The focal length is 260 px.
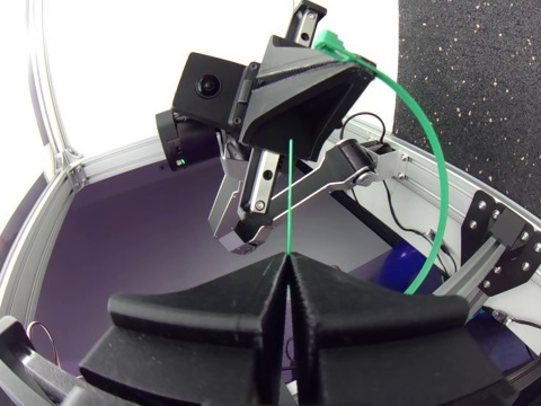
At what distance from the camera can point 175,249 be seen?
1708 mm

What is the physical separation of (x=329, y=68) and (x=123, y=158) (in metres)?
0.683

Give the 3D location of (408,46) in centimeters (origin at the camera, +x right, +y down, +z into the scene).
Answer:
(24.1, -27.8, 34.5)

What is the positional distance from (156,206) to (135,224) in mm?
262

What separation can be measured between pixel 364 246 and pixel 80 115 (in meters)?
1.730

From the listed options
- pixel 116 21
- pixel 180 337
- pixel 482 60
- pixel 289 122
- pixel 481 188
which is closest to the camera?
pixel 180 337

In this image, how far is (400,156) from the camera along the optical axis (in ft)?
1.429

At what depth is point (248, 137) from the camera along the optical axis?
0.139 meters

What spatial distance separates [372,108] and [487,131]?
28.3 centimetres

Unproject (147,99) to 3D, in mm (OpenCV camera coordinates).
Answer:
(-339, -271, 595)

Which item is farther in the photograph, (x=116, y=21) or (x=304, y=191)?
(x=116, y=21)

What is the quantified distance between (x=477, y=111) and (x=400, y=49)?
187 mm

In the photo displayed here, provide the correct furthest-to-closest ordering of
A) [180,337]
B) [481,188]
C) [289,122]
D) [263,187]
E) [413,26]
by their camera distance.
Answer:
[413,26]
[481,188]
[263,187]
[289,122]
[180,337]

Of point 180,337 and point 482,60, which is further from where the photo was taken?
point 482,60

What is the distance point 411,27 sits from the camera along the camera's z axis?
1.041 feet

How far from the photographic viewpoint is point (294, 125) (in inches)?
5.61

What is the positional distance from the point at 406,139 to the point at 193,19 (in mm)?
602

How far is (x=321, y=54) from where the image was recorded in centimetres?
8.7

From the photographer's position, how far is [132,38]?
492 millimetres

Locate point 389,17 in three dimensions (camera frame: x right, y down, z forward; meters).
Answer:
(0.225, -0.361, 0.361)

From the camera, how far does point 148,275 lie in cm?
152.3

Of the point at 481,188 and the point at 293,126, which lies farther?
the point at 481,188

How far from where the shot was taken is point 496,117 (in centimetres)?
24.6
